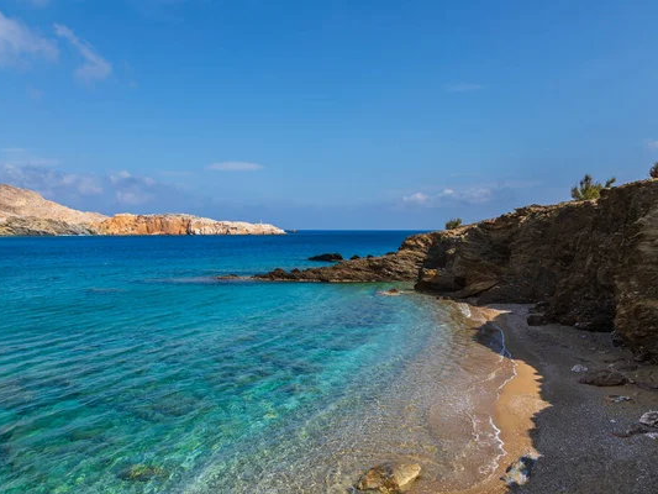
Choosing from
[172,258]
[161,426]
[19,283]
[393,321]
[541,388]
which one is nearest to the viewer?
[161,426]

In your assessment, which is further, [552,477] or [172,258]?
[172,258]

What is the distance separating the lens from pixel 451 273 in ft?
115

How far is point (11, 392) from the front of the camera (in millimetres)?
11911

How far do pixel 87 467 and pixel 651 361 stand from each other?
50.1 ft

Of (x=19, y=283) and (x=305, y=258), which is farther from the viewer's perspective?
(x=305, y=258)

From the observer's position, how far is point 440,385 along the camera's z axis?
1295cm

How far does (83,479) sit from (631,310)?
15363 mm

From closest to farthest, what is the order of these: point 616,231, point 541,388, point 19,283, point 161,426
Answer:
point 161,426 < point 541,388 < point 616,231 < point 19,283

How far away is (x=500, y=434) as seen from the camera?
31.8 feet

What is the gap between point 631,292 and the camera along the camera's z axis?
13.5 metres

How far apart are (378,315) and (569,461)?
56.8 feet

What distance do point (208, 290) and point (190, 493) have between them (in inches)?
1129

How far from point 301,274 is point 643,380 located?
3445 cm

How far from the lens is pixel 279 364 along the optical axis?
1509 cm

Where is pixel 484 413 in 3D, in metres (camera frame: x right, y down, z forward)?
(3.99, 4.28, 10.91)

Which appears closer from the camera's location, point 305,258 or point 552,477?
point 552,477

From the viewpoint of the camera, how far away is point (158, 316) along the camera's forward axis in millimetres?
23559

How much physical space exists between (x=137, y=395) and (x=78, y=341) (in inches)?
308

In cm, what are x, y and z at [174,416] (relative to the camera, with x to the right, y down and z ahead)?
(-395, 434, 1060)

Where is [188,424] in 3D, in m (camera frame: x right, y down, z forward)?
(-3.48, 4.38, 10.25)

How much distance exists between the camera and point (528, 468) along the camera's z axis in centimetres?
802

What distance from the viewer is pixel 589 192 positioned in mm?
34715
